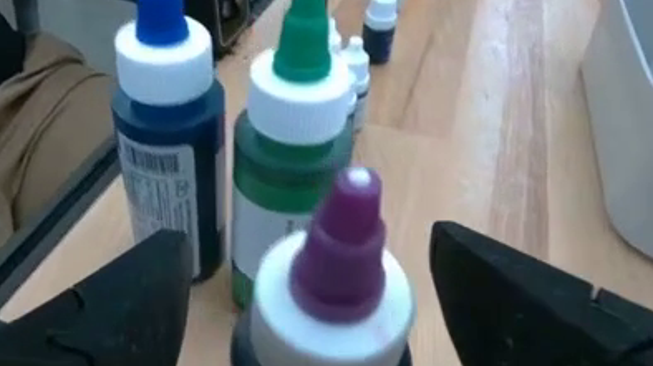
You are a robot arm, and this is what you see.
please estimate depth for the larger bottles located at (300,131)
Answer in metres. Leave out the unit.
0.138
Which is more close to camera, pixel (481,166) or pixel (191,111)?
pixel (191,111)
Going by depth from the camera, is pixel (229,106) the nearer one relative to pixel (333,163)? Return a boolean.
False
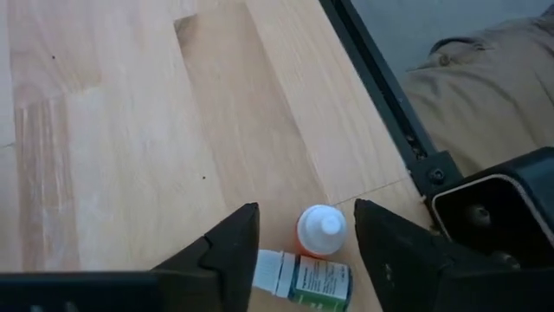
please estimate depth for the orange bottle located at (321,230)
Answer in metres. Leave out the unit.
0.091
